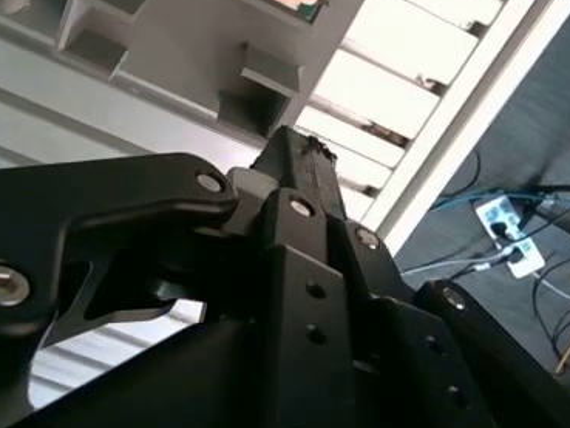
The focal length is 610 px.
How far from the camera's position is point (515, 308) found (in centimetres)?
154.4

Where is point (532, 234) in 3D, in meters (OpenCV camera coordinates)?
(0.510, 0.041, 1.289)

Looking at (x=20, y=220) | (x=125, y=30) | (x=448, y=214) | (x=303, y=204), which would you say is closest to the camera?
(x=20, y=220)

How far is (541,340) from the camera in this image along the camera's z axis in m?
1.608

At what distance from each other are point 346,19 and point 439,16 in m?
0.054

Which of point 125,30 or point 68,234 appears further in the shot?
point 125,30

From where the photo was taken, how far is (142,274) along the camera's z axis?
0.106 m

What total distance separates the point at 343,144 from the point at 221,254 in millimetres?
289

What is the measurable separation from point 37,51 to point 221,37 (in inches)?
4.35

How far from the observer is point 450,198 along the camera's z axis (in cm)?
136.8

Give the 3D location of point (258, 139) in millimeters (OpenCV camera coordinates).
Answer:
(-15, -41, 336)

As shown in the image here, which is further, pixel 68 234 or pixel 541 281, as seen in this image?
pixel 541 281

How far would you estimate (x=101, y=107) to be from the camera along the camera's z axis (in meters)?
0.369

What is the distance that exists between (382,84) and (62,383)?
0.349 metres

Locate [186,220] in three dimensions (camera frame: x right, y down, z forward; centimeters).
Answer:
(-1.7, 0.1, 10.4)

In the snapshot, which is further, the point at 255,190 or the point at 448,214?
the point at 448,214

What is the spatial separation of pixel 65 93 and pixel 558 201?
1.185m

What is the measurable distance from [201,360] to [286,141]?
9.0 cm

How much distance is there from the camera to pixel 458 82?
1.195 ft

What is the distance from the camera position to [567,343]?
5.294 feet

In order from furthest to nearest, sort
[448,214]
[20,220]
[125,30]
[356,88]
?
[448,214]
[356,88]
[125,30]
[20,220]

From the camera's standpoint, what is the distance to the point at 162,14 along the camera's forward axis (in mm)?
333

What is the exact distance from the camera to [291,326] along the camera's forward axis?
82mm
